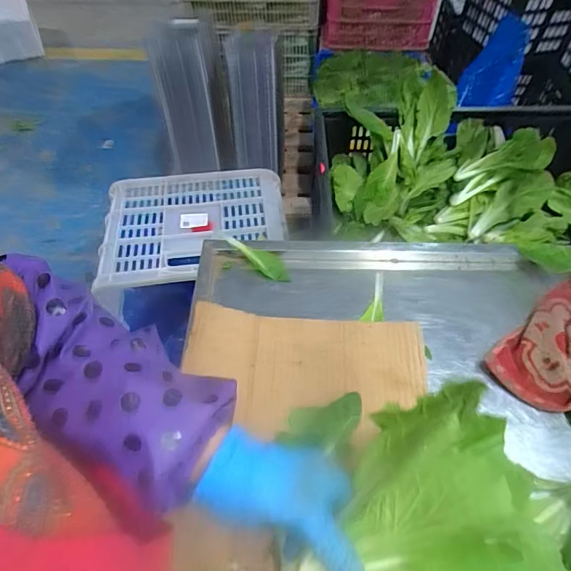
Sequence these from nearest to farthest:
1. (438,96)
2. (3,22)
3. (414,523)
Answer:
1. (414,523)
2. (438,96)
3. (3,22)

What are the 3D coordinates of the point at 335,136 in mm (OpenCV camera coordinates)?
(109, -322, 916)

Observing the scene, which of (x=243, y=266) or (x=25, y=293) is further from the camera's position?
(x=243, y=266)

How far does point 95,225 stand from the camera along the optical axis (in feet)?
5.329

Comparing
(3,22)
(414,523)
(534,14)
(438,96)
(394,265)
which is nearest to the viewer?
(414,523)

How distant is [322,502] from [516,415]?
0.972 ft

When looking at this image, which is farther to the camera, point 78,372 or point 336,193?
point 336,193

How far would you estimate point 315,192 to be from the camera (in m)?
1.561

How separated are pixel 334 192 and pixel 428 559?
71.3 centimetres

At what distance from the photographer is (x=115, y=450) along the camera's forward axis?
28.1 centimetres

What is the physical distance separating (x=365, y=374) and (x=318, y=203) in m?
1.139

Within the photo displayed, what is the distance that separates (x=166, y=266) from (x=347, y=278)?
40.1cm

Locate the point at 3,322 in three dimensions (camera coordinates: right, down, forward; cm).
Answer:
(-17.1, 2.3, 25.7)

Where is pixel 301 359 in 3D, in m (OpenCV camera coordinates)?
(0.019, 0.089, 0.503)

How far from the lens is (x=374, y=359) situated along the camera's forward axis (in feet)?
1.651

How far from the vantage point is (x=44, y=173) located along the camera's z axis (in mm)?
1791

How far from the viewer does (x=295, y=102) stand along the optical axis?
1940mm

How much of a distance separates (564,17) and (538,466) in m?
1.658

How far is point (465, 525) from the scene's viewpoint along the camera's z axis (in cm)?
26.2

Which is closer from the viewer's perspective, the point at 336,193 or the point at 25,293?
the point at 25,293

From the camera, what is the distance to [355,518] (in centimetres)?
29.0

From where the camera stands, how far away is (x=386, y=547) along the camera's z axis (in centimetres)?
28.0

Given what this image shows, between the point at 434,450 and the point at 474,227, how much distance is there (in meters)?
0.652
